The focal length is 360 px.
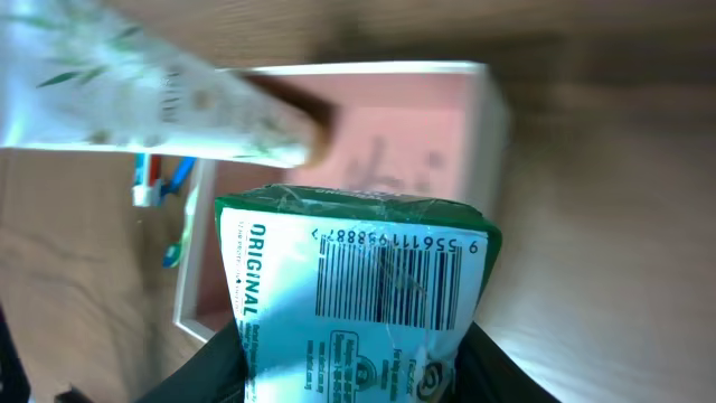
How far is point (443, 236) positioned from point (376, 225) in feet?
0.040

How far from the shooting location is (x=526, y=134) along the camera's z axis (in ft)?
0.770

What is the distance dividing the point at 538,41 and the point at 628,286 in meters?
0.158

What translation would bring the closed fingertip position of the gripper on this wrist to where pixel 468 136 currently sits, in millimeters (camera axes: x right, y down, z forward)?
(52, -64, 70)

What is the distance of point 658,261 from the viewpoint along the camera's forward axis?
197 millimetres

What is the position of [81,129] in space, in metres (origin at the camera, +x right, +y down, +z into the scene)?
(-0.127, -0.033, 0.167)

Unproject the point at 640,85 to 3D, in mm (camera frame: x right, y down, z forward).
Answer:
(163, -65, 205)

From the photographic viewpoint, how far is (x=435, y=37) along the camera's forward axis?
0.269 metres

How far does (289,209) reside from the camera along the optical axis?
6.9 cm

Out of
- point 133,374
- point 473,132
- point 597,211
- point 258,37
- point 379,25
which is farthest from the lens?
point 133,374

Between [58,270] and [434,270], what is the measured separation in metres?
0.705

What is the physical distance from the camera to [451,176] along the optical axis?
0.840 ft

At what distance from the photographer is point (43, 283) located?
1.954 ft

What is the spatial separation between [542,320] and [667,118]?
0.135 metres

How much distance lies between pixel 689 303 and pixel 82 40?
327mm

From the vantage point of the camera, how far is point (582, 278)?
0.215 metres

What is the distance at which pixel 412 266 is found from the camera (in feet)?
0.217

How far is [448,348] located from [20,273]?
848 millimetres

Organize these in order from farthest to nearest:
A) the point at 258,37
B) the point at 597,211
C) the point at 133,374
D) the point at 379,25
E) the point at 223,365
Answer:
the point at 133,374
the point at 258,37
the point at 379,25
the point at 597,211
the point at 223,365

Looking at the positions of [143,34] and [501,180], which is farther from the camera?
[501,180]

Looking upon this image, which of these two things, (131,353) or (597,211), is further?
(131,353)

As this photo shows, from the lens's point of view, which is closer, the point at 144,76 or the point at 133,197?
the point at 144,76

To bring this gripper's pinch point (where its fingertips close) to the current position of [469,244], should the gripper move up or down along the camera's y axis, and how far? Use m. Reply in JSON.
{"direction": "up", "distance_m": 0.027}

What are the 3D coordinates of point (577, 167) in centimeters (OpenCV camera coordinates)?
(13.5, -2.0, 21.9)

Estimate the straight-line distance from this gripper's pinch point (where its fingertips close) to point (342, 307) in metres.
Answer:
0.031

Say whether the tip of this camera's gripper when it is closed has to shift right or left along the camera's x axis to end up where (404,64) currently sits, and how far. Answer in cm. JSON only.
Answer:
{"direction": "right", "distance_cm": 2.5}

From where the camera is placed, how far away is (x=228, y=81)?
0.737 feet
